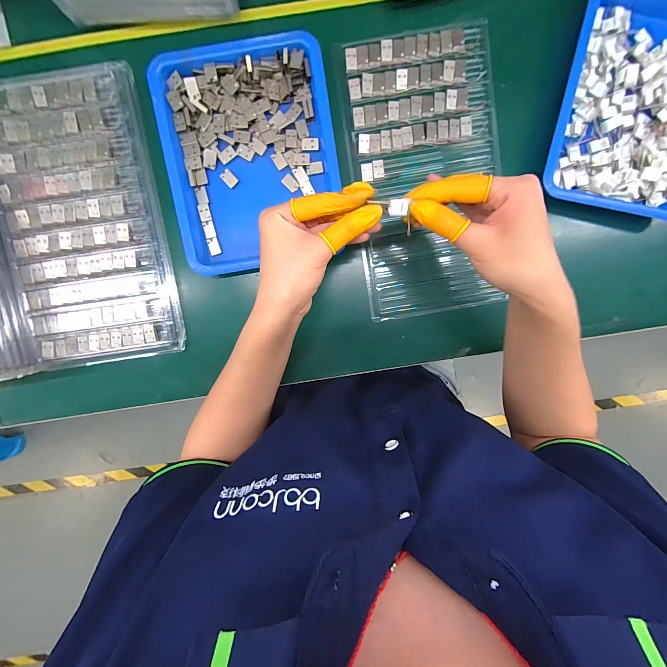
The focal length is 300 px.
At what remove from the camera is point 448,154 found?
33.3cm

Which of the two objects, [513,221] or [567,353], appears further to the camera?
[567,353]

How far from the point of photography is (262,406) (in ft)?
1.02

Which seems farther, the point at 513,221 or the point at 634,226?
the point at 634,226

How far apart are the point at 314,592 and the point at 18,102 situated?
1.617ft

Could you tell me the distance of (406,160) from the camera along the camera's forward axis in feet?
1.09

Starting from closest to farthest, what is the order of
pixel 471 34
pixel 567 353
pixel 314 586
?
pixel 314 586, pixel 567 353, pixel 471 34

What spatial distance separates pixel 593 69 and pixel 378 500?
466 millimetres

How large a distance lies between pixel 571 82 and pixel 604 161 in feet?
0.29

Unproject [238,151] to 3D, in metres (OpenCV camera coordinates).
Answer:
(-0.102, -0.195, 0.327)

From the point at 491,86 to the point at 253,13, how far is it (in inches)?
10.21

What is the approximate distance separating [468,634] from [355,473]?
9.5 cm

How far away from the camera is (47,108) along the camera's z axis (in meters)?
0.31

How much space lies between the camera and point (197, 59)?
0.997 ft

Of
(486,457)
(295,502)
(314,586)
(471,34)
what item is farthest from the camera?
(471,34)

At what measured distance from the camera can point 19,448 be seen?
1.19 meters

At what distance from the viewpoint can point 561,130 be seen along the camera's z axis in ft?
1.02

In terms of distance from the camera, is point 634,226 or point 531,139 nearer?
point 531,139

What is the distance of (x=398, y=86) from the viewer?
32.2 cm

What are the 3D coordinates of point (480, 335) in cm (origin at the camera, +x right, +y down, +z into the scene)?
(17.6, 0.2, 36.5)

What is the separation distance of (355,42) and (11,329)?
0.48m

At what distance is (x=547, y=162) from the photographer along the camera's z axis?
1.044 ft

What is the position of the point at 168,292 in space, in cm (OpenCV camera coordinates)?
(-18.5, -4.6, 34.3)
